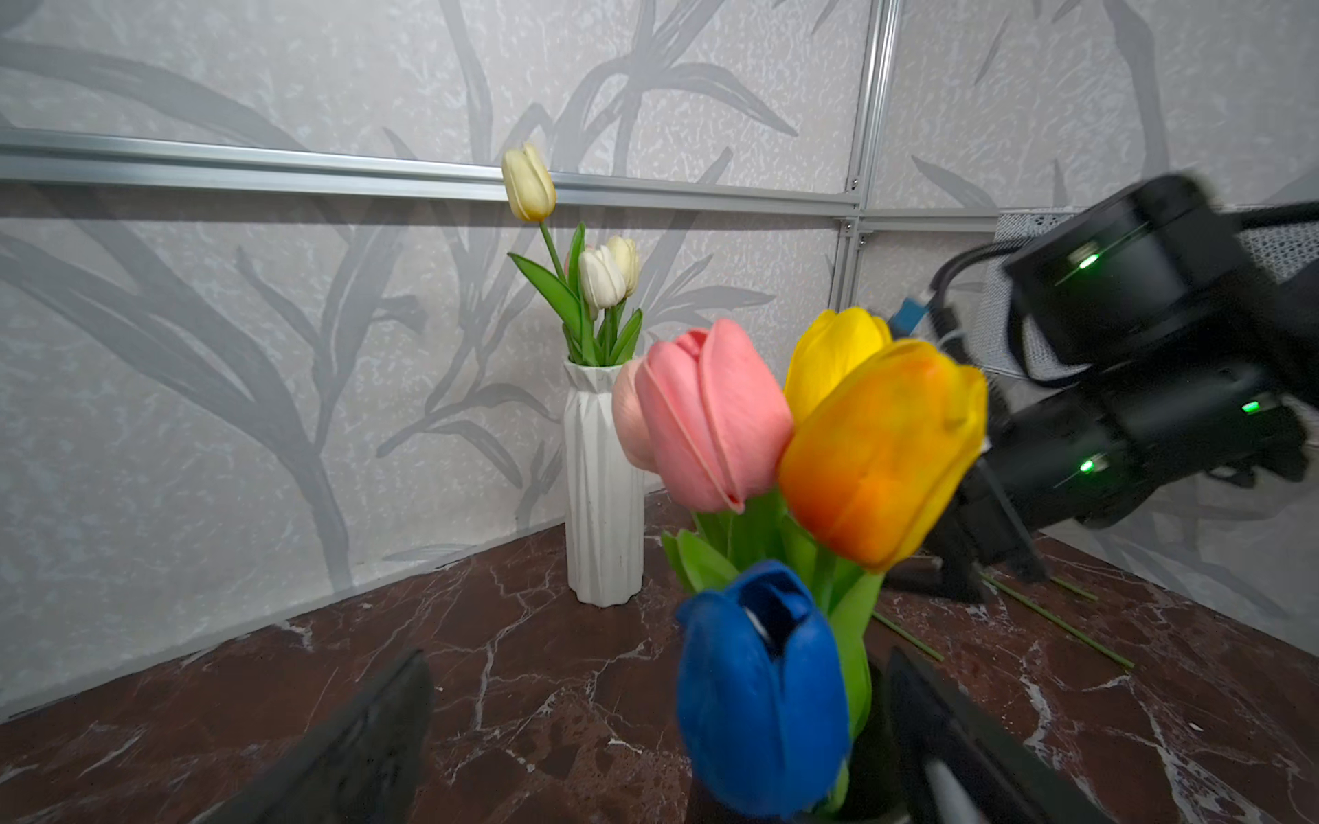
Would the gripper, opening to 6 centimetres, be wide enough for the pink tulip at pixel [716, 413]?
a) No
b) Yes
b
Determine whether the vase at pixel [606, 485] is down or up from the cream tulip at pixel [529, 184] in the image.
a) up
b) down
b
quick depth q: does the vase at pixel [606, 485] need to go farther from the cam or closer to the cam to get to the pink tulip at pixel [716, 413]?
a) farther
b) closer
b
